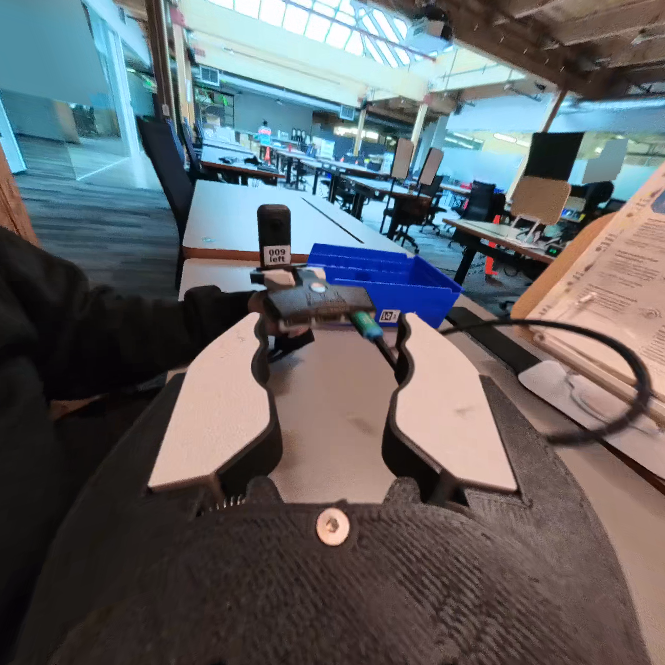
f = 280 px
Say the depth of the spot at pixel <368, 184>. roughly 344.9 cm
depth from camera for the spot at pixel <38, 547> roughly 21.5 cm
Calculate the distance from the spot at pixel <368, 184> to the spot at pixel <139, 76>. roughly 493.9 cm
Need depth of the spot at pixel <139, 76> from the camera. roughly 493.6 cm
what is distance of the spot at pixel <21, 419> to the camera roughly 24.5 cm
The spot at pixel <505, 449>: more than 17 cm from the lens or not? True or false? false
